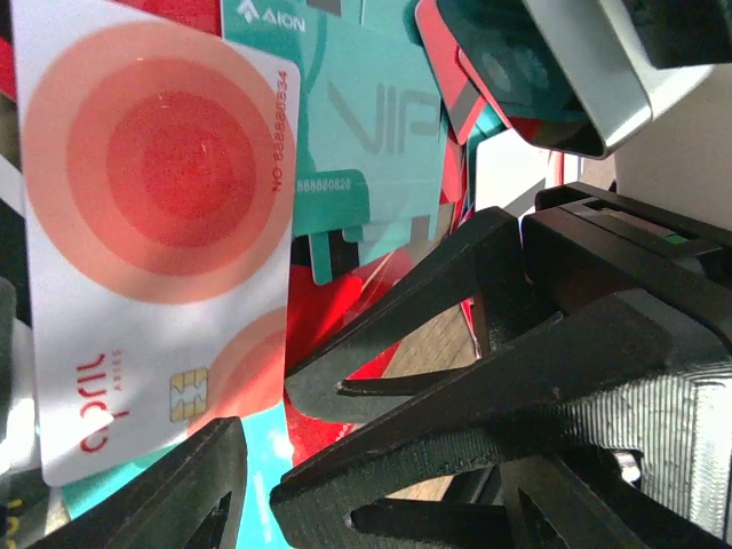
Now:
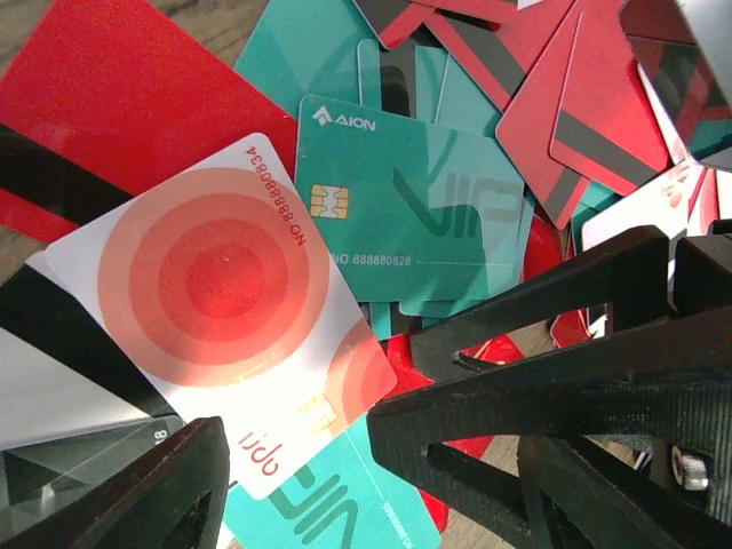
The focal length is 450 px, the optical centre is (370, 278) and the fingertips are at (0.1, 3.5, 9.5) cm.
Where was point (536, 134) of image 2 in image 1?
[447, 35]
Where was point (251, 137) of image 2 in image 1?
out of view
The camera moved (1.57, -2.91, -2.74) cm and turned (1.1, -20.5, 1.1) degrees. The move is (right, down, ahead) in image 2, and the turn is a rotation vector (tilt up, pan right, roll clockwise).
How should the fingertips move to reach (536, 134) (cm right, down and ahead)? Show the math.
In image 1: (447, 35)
Lens distortion: small
Corrected for the turn = (447, 35) rotated by (-1.1, 20.5, -1.1) degrees = (624, 11)
Shift in y = 11 - 134 = -123 px
Pixels from centre = 11 - 278 = -267 px
Depth = (focal length * move down - pixels from centre * move ahead) / shift = (450 * (-2.91) - (-267) * (-2.74)) / (-123) = (-1309.5 - 731.58) / (-123) = -2041.08 / (-123) = 16.6 cm
Right of the camera = (x - centre x) * depth / focal length = (536 - 370) * 16.6 / 450 = 6.1 cm
Down from the camera = (y - centre y) * depth / focal length = (134 - 278) * 16.6 / 450 = -5.3 cm
Offset = (right, down, depth) - fingertips = (6.1, -5.3, 16.6) - (0.1, 3.5, 9.5) = (6.0, -8.8, 7.1) cm
Between the fingers? no
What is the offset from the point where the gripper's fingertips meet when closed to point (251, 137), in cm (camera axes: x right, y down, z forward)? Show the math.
In image 1: out of view, so can't triangulate
Depth: about 10.8 cm
Right of the camera = (x - centre x) * depth / focal length = (251 - 370) * 10.8 / 450 = -2.9 cm
Down from the camera = (y - centre y) * depth / focal length = (137 - 278) * 10.8 / 450 = -3.4 cm
Offset = (right, down, depth) - fingertips = (-2.9, -3.4, 10.8) - (0.1, 3.5, 9.5) = (-3.0, -6.9, 1.3) cm
Between the fingers? no
